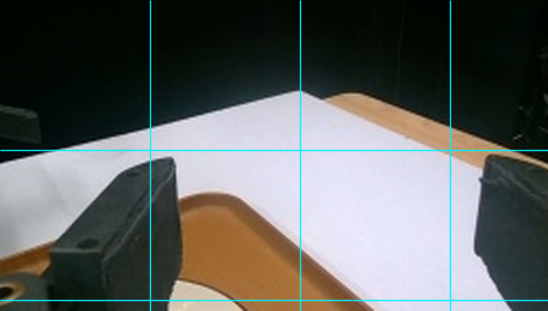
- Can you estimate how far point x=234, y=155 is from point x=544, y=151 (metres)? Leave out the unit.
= 1.69
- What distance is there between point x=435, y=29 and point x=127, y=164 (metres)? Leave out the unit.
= 1.26
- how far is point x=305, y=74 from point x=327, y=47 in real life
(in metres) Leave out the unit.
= 0.12
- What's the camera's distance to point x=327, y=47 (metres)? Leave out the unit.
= 1.42
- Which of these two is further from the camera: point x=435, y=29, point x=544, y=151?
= point x=544, y=151
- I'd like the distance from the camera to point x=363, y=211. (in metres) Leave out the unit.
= 0.39
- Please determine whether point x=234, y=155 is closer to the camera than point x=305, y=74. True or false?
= True.
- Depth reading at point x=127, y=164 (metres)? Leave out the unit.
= 0.48
